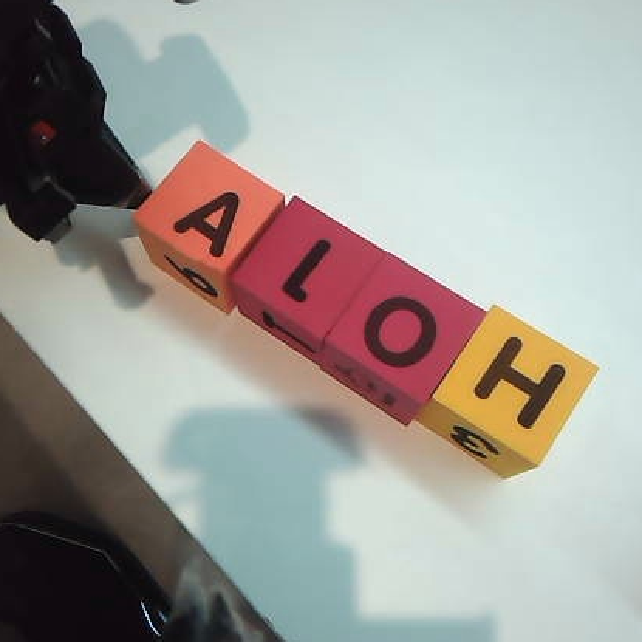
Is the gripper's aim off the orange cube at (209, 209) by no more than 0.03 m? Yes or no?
no
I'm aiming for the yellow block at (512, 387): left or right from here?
Easy: right.
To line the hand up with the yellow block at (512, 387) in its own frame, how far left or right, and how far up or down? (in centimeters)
The gripper should go 10 cm to the right and 9 cm down.
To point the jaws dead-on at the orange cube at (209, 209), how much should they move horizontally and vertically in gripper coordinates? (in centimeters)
In the tool frame, pointing the fingers straight at the orange cube at (209, 209) calls for a shift of 2 cm to the left and 4 cm down.
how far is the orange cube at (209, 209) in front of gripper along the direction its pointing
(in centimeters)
That'd be 24 cm.
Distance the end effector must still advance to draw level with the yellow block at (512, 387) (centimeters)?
It's 18 cm.
